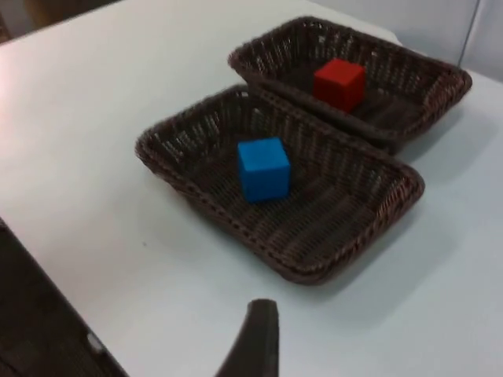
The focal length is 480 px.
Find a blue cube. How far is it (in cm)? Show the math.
Position in the image: (263, 168)
Edge pixels: (261, 139), (268, 199)
Span in pixels = sqrt((268 - 261)**2 + (199 - 139)**2) = 60 px
Actual span ~ 6.9 cm
Depth = focal length * actual span / span in pixels = 480 * 6.9 / 60 = 55.2 cm
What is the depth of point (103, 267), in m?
0.51
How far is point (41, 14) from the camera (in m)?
1.34
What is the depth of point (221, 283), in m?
0.49
